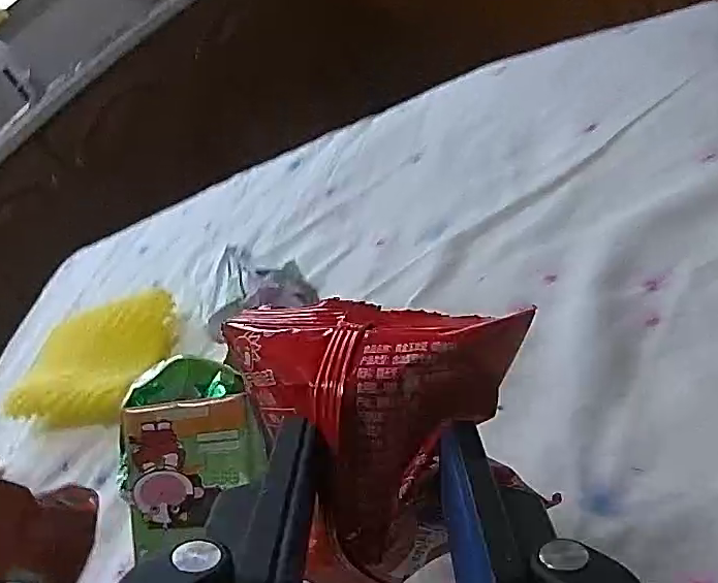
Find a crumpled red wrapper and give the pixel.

(x=370, y=377)

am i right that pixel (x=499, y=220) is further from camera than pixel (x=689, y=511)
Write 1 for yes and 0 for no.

1

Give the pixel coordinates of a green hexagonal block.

This photo doesn't show any green hexagonal block.

